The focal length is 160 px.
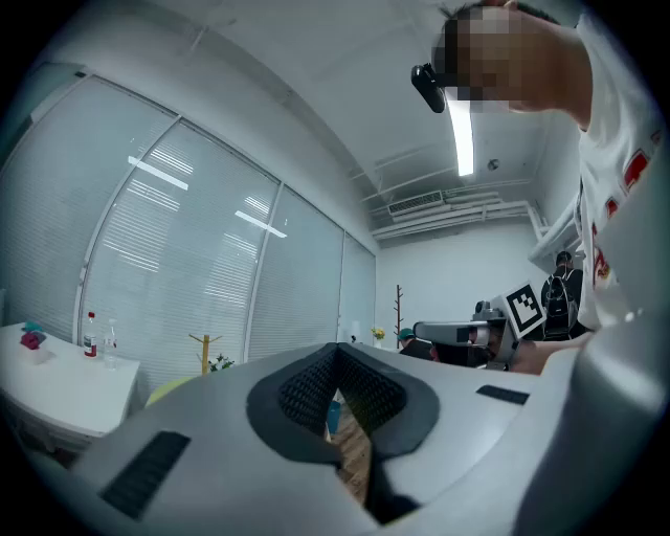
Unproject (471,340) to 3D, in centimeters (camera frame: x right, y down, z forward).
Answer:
(17.7, 9.6, 15.6)

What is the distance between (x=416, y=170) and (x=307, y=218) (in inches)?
79.08

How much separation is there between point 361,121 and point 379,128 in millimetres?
250

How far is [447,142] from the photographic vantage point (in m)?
1.604

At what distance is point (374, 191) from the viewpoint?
276.1 cm

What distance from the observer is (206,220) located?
0.870 meters

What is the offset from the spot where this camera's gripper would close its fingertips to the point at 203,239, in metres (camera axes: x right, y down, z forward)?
(-0.865, -0.237, 0.741)

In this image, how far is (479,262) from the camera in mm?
2111

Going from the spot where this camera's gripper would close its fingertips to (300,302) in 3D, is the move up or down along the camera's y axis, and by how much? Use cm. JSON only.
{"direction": "down", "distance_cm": 27.3}

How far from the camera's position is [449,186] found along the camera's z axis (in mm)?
2310

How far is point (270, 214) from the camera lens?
1.287 m

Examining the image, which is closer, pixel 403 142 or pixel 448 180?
pixel 403 142

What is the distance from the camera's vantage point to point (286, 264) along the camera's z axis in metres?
1.361

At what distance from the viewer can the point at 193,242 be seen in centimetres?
79.4

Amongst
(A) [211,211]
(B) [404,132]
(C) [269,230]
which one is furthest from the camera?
(B) [404,132]

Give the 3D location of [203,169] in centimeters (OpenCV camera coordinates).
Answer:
(-94.5, -70.9, 83.1)

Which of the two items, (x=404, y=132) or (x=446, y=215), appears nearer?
(x=404, y=132)

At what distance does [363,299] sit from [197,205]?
89.33 inches

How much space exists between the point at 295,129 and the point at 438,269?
302.3 centimetres

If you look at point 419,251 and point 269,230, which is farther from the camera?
point 419,251

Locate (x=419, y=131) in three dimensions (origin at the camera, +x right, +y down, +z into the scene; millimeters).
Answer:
(1120, -1810, 1563)

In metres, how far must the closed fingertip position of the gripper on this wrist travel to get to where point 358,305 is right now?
2.213

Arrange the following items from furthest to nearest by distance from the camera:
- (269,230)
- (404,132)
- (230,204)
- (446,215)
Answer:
(446,215) → (404,132) → (269,230) → (230,204)

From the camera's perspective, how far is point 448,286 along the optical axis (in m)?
2.292

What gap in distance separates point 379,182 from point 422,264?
159.9 cm

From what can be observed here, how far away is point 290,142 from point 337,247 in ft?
4.562

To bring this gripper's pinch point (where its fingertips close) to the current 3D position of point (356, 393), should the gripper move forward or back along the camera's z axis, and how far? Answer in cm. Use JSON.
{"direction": "back", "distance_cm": 3.4}
